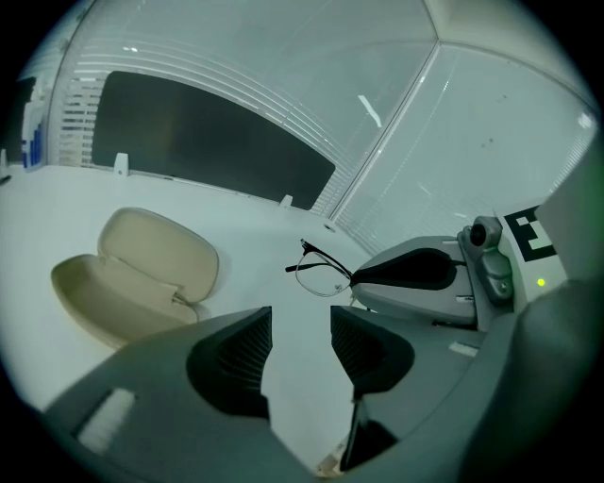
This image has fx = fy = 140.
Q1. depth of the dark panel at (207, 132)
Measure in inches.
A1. 11.0 inches

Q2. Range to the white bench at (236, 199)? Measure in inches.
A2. 16.3 inches

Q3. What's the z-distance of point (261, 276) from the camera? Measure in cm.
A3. 23.5 centimeters

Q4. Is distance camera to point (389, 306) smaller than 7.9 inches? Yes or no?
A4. Yes

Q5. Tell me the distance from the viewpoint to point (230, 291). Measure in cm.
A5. 18.3 centimeters

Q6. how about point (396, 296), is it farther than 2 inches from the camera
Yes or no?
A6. Yes

